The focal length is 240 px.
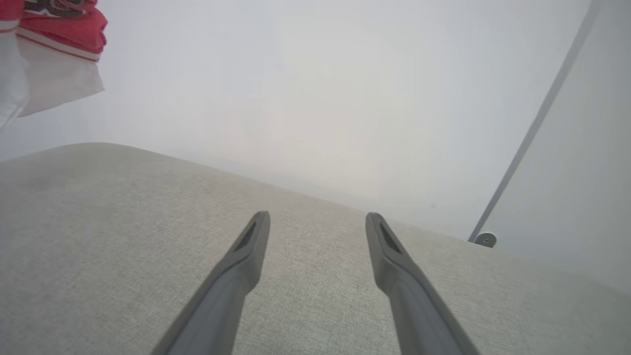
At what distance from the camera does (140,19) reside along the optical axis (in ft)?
1.838

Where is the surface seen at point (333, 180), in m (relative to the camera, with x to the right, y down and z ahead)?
(0.049, 0.010, 0.593)

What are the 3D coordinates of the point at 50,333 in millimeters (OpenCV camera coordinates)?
(-195, 117, 167)

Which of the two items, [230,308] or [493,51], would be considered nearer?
[230,308]

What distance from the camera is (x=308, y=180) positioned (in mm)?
613

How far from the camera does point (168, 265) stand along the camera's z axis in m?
0.233

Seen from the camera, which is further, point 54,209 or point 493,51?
point 493,51

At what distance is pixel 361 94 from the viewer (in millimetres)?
491

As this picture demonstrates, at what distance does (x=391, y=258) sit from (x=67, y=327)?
0.811ft

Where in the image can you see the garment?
(59, 29)

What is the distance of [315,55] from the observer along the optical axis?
0.485m

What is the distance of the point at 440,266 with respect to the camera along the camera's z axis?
28.6cm

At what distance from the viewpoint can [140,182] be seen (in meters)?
0.371

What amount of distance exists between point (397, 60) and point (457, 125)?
17.0 centimetres

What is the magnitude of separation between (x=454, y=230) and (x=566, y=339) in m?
0.344

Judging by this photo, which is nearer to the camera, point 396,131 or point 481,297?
point 481,297

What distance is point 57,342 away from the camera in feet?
0.534

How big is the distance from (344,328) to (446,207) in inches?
17.16
